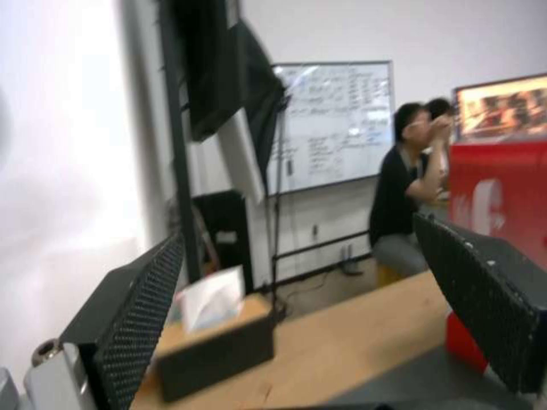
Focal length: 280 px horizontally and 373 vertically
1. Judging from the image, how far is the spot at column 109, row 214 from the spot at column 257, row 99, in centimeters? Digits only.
80.3
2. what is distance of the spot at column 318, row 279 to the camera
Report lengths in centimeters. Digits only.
292.7
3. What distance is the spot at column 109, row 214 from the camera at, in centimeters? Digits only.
51.8
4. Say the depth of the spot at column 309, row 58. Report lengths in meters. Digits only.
2.568
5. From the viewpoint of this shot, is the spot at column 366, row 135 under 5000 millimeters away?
Yes
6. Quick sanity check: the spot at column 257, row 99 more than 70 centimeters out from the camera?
Yes
